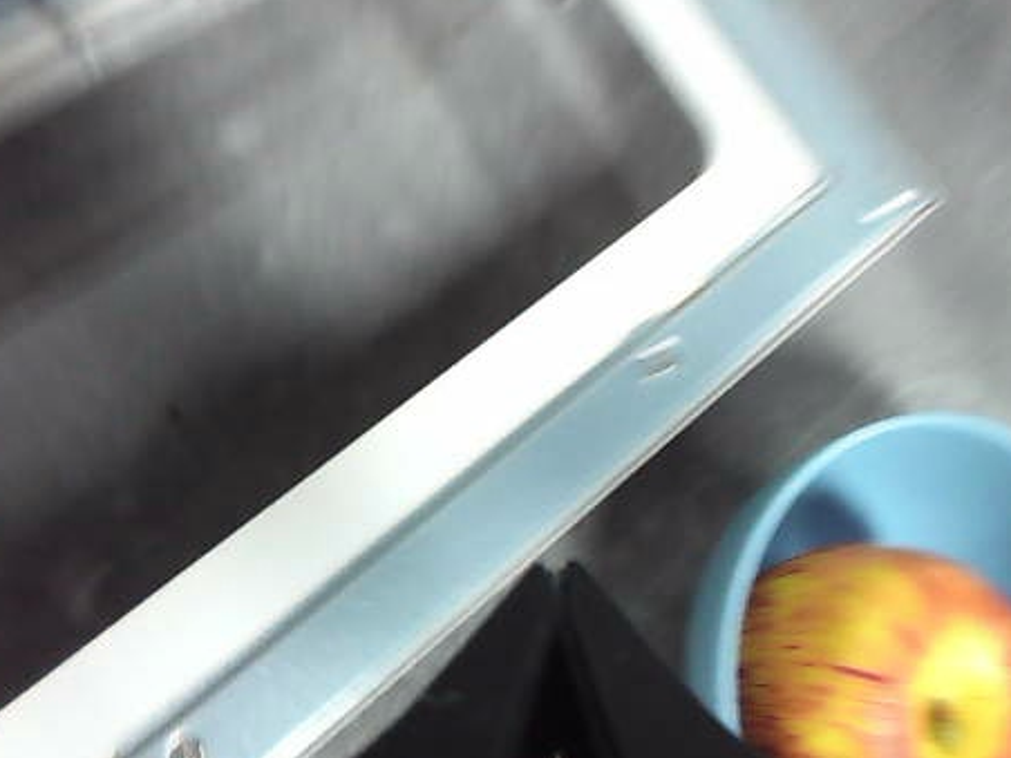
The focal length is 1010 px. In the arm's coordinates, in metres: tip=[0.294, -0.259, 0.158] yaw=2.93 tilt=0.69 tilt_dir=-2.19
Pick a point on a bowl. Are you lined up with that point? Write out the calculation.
Bowl: at (989, 481)
Going straight down, the gripper lands at: (427, 607)
Offset right in the image ≈ 0.145 m
Offset up in the image ≈ 0.030 m
Image right, in the arm's axes = (cos(yaw), sin(yaw)) = (cos(2.93), sin(2.93)) = (-0.978, 0.210)
Image up, in the arm's axes = (-sin(yaw), cos(yaw)) = (-0.210, -0.978)
Move = offset right × image right + offset up × image up = 0.145 × (-0.978, 0.210) + 0.030 × (-0.210, -0.978) = (-0.148, 0.001) m
Goal = tip + move = (0.294, -0.259) + (-0.148, 0.001) = (0.146, -0.258) m
Length of the move = √((-0.148)² + 0.001²) = 0.148 m
Lined up (within 0.02 m)? 0.148 ≥ 0.02, so no
